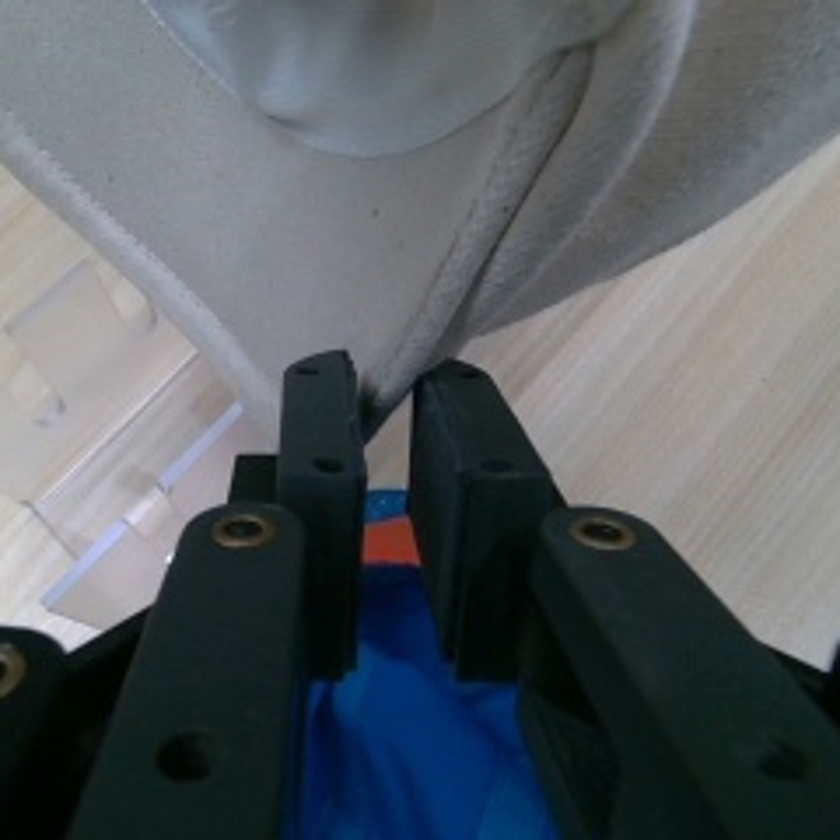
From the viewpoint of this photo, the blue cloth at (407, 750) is 17.4 cm away.
